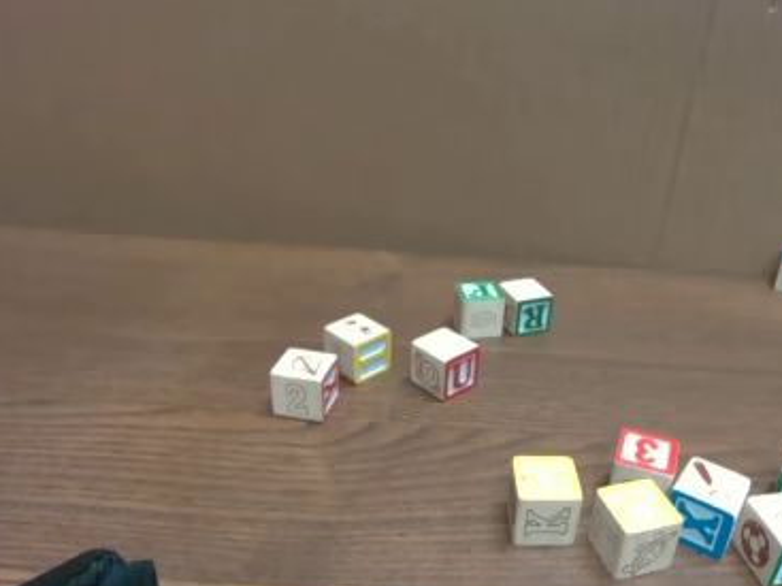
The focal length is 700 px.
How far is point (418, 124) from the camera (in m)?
0.587
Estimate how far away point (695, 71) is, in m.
0.548
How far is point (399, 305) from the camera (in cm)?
53.4
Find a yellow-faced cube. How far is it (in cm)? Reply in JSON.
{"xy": [548, 495], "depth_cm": 31.4}
